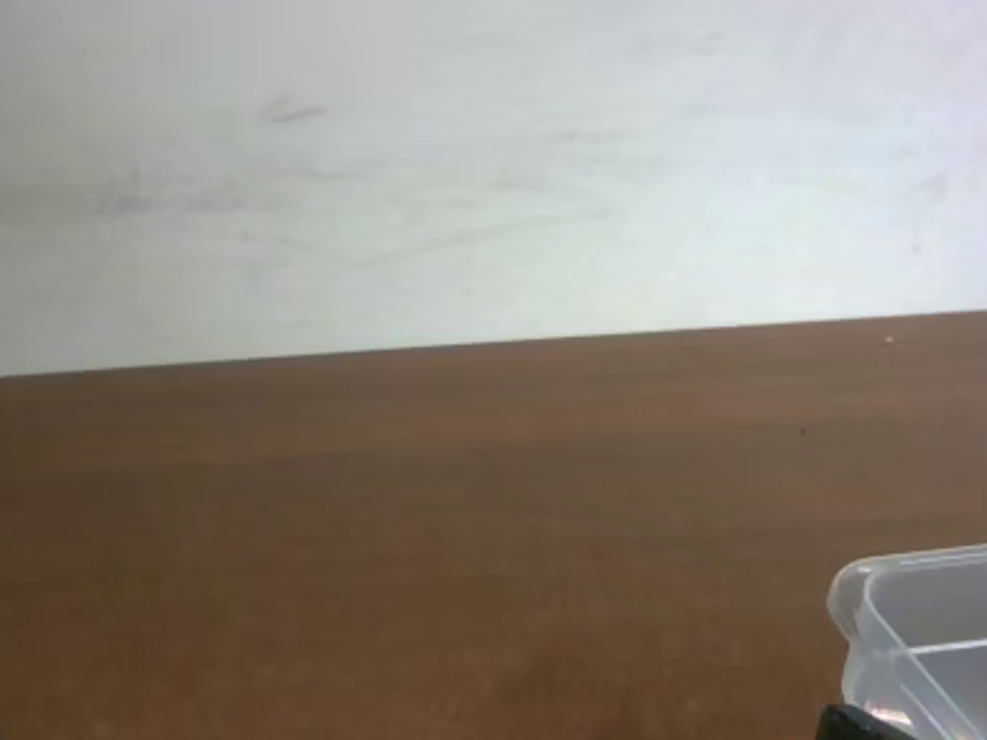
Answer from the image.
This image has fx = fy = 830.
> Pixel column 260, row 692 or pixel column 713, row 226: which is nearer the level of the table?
Pixel column 260, row 692 is lower.
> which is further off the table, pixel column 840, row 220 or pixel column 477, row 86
It's pixel column 477, row 86.
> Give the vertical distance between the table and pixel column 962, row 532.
Its height is 0 millimetres.
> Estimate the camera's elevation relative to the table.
The camera is at 248 millimetres.
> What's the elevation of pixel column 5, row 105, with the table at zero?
Its height is 188 millimetres.
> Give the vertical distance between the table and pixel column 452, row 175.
It's 125 millimetres up.
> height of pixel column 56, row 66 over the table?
Its height is 209 millimetres.
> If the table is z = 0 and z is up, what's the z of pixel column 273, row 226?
Its height is 98 millimetres.
